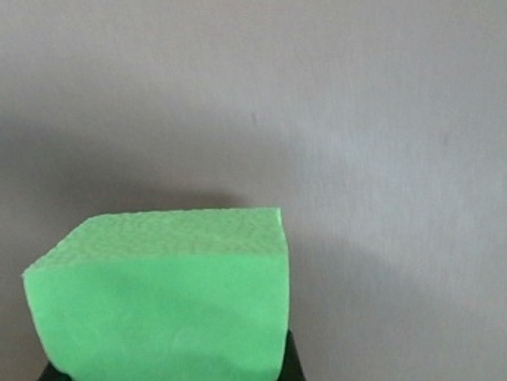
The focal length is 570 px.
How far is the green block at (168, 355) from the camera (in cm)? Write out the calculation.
Actual size ≈ 5.2 cm
Opposite edges: (51, 360), (282, 352)
Apparent size = √((282 − 51)² + (360 − 352)²) = 231 px
Depth = focal length × actual size ÷ apparent size = 570 × 5.2 ÷ 231 = 12.8 cm
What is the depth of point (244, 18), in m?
0.223
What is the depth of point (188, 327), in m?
0.123
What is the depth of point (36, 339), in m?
0.224
